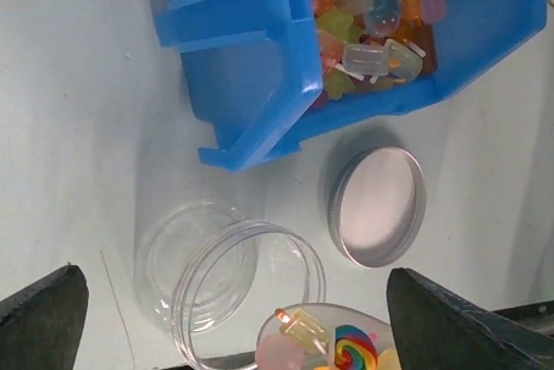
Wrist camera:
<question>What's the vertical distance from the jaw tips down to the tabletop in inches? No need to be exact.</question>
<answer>5 in</answer>
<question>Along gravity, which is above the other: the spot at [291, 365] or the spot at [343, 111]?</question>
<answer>the spot at [291, 365]</answer>
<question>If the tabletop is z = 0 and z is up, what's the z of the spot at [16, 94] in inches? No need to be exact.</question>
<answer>0 in</answer>
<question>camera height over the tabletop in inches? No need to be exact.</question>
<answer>10 in</answer>
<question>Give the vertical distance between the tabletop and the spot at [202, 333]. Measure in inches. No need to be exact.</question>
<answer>0 in</answer>
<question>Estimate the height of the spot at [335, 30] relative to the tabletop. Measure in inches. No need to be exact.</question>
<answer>2 in</answer>
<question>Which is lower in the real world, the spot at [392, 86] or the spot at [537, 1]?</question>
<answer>the spot at [392, 86]</answer>
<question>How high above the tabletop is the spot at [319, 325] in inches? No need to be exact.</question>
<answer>3 in</answer>
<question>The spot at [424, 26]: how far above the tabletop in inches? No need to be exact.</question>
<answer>2 in</answer>
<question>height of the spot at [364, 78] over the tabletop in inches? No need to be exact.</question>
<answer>2 in</answer>
